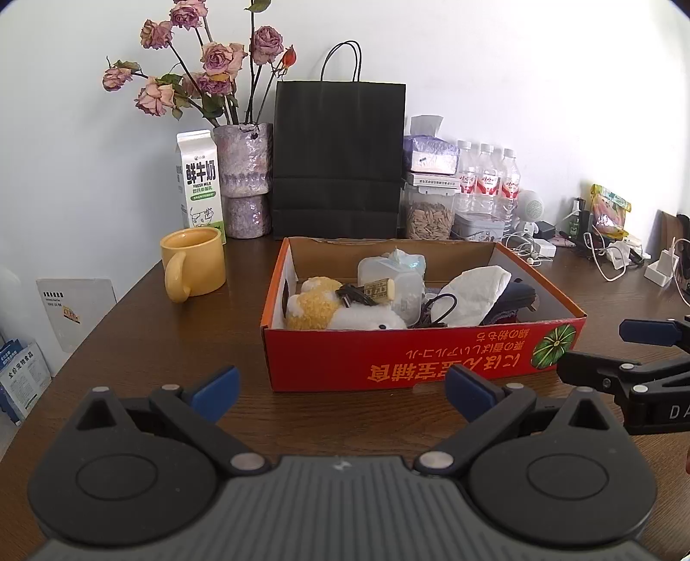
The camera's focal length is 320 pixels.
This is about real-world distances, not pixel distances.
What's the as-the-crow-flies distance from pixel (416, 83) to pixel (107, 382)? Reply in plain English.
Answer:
The 3D distance between pixel (416, 83) and pixel (107, 382) comes to 778 mm.
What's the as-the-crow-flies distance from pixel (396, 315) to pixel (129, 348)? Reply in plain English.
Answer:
The 3D distance between pixel (396, 315) and pixel (129, 348) comes to 309 mm.
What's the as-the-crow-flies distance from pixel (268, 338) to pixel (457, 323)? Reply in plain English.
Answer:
The 3D distance between pixel (268, 338) and pixel (457, 323) comes to 184 mm.
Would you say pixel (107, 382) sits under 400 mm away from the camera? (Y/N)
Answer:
Y
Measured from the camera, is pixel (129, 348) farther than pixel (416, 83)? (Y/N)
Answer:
N
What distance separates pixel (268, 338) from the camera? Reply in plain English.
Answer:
From where the picture was taken, pixel (268, 338) is about 246 mm away.
